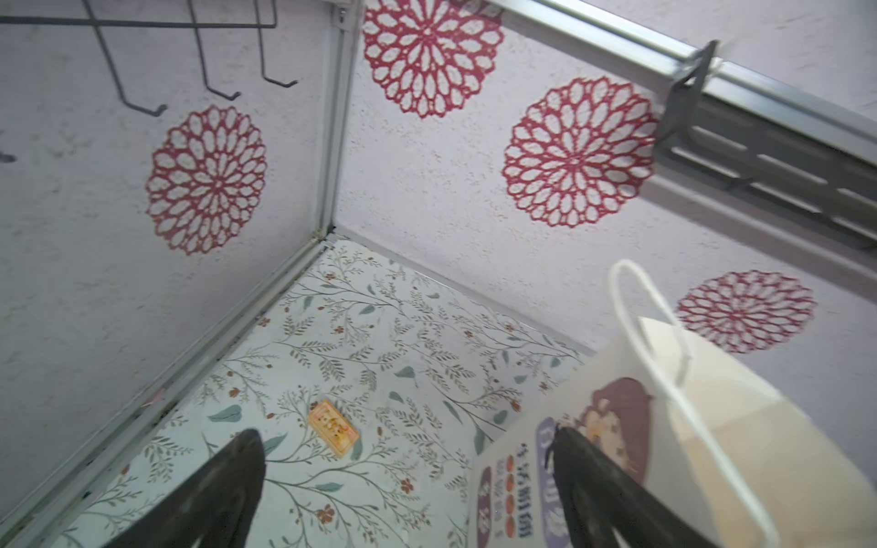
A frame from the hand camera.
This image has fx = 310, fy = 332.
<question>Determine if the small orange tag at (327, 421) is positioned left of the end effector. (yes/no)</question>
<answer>yes</answer>
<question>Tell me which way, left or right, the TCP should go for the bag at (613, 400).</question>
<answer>I'm going with right.</answer>
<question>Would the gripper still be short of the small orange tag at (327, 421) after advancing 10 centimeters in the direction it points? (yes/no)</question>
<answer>yes</answer>
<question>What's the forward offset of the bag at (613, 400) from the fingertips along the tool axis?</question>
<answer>Estimated 93 millimeters.</answer>
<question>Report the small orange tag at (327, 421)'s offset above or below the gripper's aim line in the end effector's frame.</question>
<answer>It's 220 millimeters down.</answer>
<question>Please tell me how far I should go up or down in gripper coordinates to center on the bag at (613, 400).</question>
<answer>You'd move 87 millimeters down.</answer>
